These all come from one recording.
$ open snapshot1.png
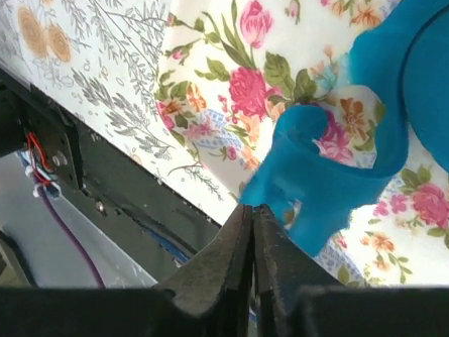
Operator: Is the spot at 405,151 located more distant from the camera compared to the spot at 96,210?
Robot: no
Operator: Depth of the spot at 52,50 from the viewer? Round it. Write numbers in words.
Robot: thirty-four centimetres
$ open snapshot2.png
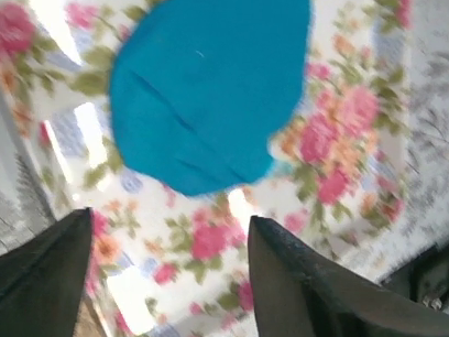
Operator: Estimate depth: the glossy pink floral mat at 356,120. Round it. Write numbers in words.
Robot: thirty centimetres
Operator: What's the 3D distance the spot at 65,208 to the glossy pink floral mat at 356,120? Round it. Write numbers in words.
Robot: nineteen centimetres
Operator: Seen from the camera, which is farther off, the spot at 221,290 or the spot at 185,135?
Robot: the spot at 221,290
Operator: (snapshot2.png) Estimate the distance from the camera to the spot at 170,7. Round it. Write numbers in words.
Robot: twenty centimetres
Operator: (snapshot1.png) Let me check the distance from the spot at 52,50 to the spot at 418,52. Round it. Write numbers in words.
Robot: twenty-nine centimetres
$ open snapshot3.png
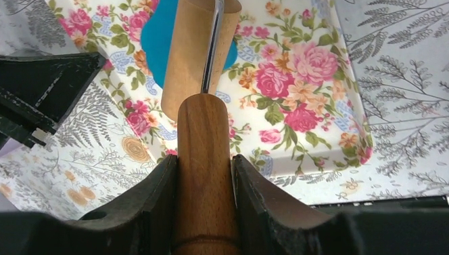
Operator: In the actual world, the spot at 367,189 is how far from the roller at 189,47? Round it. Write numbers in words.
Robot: twenty centimetres
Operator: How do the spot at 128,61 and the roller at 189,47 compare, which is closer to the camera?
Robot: the roller at 189,47
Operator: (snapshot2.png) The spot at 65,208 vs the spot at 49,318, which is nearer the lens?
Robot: the spot at 49,318
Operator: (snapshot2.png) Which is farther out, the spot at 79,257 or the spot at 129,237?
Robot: the spot at 129,237
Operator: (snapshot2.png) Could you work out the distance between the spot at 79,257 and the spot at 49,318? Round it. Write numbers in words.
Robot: three centimetres
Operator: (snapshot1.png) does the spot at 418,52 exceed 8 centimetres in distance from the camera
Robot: yes
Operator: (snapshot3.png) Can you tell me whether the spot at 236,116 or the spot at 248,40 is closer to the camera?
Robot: the spot at 248,40
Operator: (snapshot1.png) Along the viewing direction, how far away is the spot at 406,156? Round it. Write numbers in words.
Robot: fifteen centimetres
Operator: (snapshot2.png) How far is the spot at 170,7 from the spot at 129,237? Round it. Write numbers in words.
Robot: eleven centimetres
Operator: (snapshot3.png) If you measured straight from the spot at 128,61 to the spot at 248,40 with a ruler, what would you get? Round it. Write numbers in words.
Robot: twelve centimetres
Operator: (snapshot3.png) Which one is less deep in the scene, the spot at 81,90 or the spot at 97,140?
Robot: the spot at 81,90
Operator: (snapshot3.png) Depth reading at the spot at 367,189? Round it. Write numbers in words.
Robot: twenty-seven centimetres
